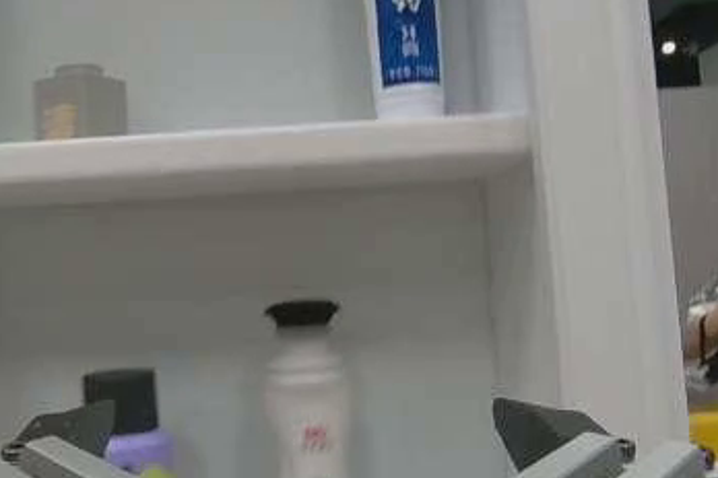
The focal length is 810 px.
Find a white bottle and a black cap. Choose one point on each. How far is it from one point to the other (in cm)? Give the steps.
White bottle: at (308, 394), depth ≈ 36.7 cm
Black cap: at (312, 312), depth ≈ 37.5 cm
Gap across the image ≈ 3.7 cm
Depth gap = 37.5 - 36.7 = 0.8 cm
Straight-line distance = √(gap across the image² + depth gap²) = √(3.7² + 0.8²) = 3.8 cm
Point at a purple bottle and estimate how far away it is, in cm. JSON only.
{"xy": [139, 450], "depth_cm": 35.1}
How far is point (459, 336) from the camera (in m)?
0.425
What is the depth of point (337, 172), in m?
0.361
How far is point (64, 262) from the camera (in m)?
0.427
